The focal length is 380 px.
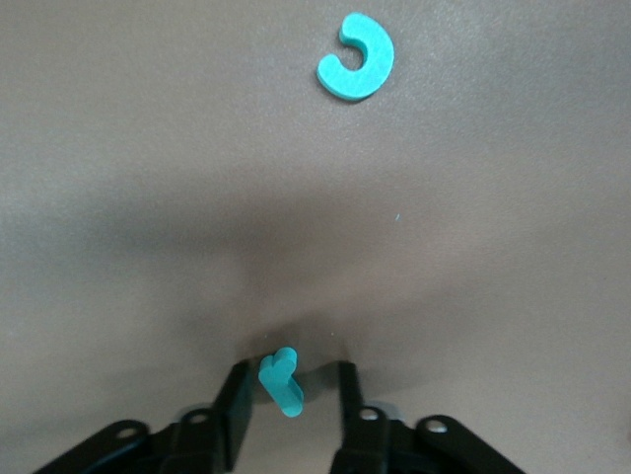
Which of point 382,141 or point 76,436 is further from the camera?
point 76,436

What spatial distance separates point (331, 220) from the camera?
142mm

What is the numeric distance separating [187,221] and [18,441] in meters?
0.120

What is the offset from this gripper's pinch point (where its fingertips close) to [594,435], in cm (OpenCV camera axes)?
(13.5, 2.6, 0.7)

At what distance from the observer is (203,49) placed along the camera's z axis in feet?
0.414

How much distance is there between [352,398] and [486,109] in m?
0.111

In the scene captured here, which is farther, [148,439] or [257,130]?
[257,130]

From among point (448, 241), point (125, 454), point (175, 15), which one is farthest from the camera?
point (448, 241)

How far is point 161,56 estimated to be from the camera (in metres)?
0.126

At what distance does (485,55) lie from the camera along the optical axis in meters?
0.131

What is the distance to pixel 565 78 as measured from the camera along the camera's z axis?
13.4 cm

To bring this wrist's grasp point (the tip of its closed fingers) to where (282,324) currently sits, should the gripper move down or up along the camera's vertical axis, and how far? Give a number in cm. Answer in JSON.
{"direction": "up", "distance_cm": 2.9}

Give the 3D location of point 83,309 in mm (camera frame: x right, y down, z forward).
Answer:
(-90, 26, 146)

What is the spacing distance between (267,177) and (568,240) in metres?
0.119

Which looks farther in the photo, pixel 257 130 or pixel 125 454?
pixel 257 130

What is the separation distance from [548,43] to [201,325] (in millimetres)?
162

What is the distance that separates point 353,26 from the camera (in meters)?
0.119

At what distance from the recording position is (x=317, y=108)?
132mm

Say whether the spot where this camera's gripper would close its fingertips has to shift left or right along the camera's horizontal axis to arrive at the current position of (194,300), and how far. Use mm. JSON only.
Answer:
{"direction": "left", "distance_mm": 37}

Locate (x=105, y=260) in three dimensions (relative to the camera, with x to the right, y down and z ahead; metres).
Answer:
(-0.079, 0.007, 0.141)

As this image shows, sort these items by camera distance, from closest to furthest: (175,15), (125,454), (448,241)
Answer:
(125,454) < (175,15) < (448,241)

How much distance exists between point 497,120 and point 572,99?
2.8 cm

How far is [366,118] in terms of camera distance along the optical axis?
13.4 cm

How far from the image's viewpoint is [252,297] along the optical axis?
5.81 inches

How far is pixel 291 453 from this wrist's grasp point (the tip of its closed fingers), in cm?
3.0

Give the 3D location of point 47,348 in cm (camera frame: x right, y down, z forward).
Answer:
(-10.6, 4.2, 14.9)

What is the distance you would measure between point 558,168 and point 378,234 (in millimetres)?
72
